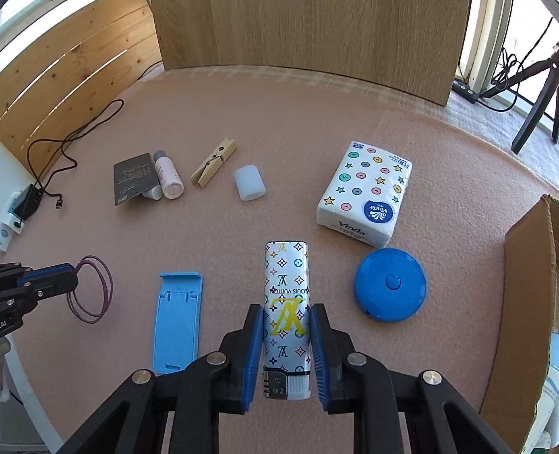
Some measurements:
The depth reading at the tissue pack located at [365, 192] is 161 mm.
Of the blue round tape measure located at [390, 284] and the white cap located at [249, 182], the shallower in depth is the blue round tape measure.
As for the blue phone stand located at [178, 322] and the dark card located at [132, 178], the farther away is the dark card.
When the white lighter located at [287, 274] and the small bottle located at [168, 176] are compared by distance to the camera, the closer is the white lighter.
